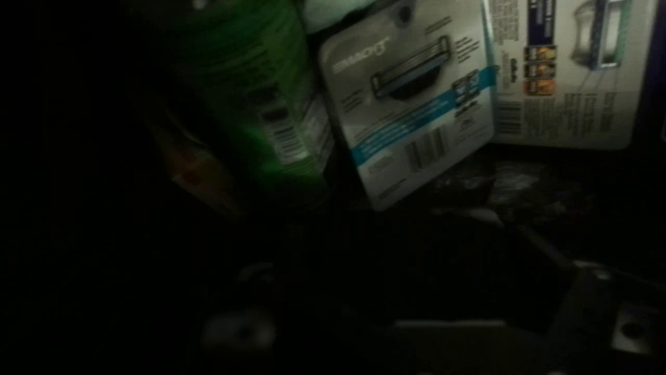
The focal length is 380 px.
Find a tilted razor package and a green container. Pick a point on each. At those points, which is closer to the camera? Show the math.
Tilted razor package: at (410, 104), depth ≈ 21.8 cm
Green container: at (276, 130), depth ≈ 19.2 cm
Comparison: 19.2 < 21.8
Answer: green container
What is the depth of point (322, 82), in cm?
19.8
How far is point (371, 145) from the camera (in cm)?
22.1
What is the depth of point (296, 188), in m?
0.230
